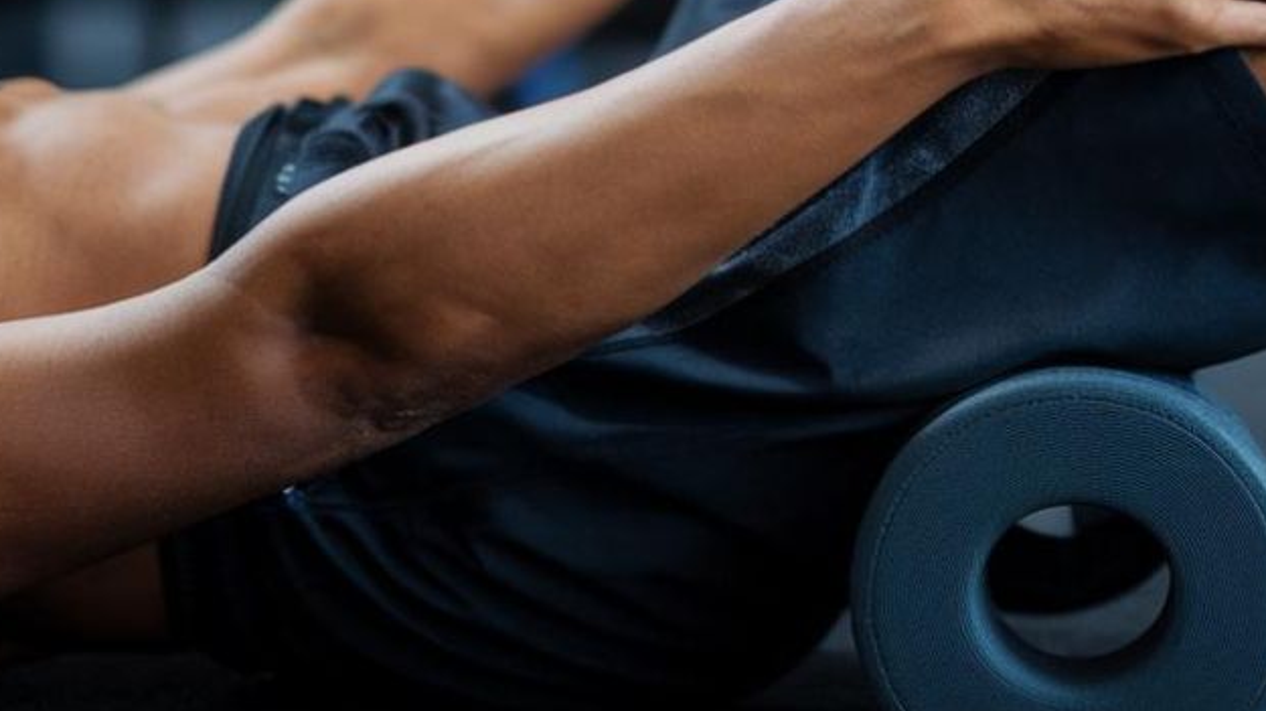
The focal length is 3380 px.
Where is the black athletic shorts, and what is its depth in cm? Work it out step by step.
Pixel: (788, 335)
Edges: (246, 665), (1234, 59)
Size in the image = √((1234 − 246)² + (665 − 59)²) = 1159 px
True size ≈ 38.2 cm
Distance = focal length × true size ÷ size in the image = 3380 × 38.2 ÷ 1159 = 111.4 cm
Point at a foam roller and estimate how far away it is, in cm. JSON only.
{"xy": [1111, 693], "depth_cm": 107.1}
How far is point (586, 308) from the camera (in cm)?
102.5
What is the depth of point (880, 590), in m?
1.067
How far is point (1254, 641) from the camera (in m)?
1.065
